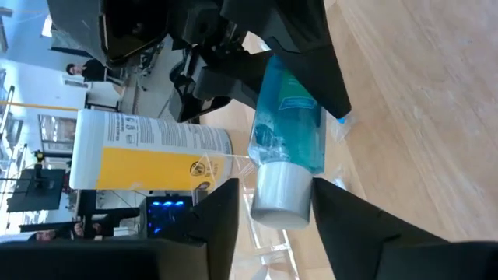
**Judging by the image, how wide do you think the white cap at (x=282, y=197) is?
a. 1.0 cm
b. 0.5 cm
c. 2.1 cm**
c

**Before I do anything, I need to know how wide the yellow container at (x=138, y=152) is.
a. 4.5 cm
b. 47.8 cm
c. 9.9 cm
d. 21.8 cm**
c

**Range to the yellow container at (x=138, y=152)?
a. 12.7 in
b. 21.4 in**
a

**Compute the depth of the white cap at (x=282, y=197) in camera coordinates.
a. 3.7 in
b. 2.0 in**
a

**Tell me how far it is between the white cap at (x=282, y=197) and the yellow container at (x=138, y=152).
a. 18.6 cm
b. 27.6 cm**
b

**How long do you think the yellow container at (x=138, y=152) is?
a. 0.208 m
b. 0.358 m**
a

